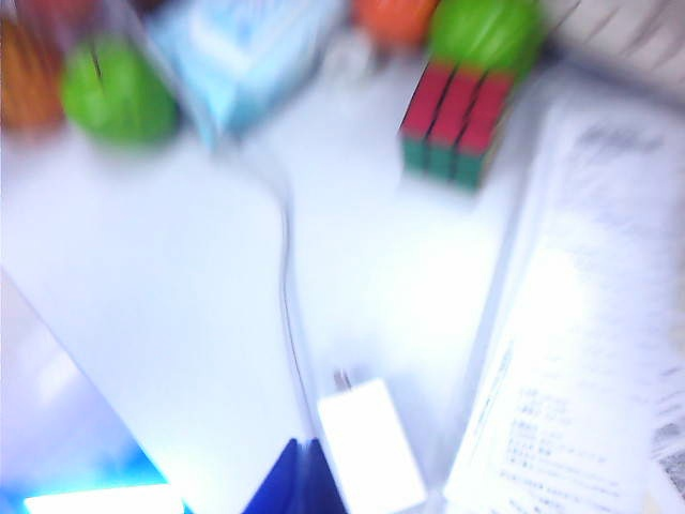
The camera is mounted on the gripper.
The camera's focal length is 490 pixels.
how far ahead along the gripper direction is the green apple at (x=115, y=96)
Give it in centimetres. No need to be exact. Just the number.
29

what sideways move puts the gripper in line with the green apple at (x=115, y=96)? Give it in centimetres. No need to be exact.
16 to the left

